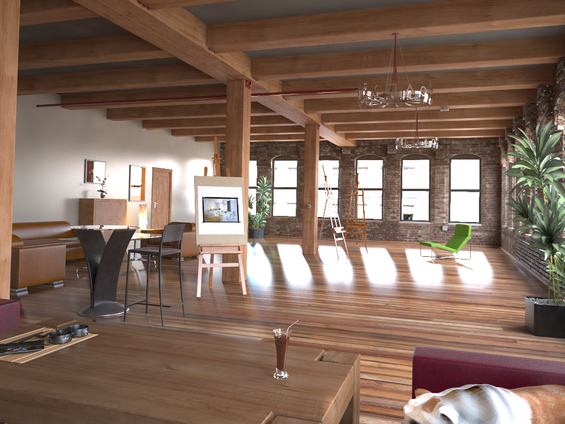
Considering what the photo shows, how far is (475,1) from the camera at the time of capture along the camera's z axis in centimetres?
504

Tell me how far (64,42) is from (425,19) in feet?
15.6

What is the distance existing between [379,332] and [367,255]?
7.03 m

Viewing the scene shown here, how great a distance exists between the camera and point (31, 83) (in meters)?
8.76

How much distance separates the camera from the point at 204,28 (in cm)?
598

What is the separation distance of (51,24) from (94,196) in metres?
5.93

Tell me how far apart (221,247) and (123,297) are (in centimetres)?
136

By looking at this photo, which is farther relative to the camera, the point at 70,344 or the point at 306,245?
the point at 306,245

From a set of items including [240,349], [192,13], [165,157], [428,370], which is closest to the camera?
[428,370]

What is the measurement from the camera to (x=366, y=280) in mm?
7893

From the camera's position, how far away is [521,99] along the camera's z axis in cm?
889

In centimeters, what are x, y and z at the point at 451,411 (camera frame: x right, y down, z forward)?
(54, 71, 157)

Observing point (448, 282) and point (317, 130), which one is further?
point (317, 130)

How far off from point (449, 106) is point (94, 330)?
8.35 m

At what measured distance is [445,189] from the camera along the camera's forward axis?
1527cm

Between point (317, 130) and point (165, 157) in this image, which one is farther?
point (165, 157)

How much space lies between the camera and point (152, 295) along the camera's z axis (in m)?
6.29

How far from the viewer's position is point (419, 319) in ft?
17.3

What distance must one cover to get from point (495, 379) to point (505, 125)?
10.9m

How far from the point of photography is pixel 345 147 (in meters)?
16.1

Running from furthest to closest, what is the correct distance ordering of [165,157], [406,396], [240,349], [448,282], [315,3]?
[165,157]
[448,282]
[315,3]
[406,396]
[240,349]

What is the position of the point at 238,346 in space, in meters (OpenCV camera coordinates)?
(-0.21, 0.74, 2.31)

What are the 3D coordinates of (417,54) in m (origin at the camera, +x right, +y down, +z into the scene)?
(1.84, -1.83, 6.64)
